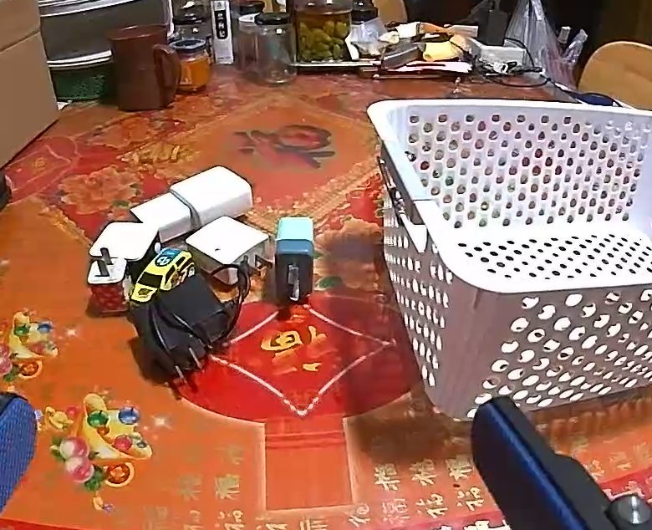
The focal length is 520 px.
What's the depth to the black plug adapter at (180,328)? 0.309 m
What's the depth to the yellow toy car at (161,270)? 0.357 m
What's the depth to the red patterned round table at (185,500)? 0.251 m
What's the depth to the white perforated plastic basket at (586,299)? 0.213 m
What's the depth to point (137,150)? 0.570 m
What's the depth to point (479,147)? 0.389 m
